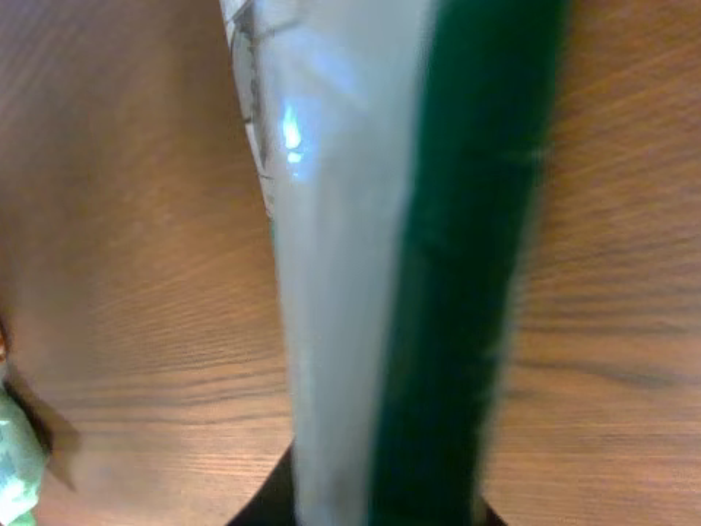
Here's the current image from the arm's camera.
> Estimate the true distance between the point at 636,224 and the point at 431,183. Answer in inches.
Around 1.9 in.
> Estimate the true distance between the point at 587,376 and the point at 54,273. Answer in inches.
Around 10.6 in.
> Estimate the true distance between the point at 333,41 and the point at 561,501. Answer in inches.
Around 5.6 in.
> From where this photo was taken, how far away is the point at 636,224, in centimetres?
I'd estimate 10.4 cm.
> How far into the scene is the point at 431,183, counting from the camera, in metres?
Somewhere near 0.124 m.
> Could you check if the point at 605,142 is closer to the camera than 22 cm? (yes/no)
Yes.
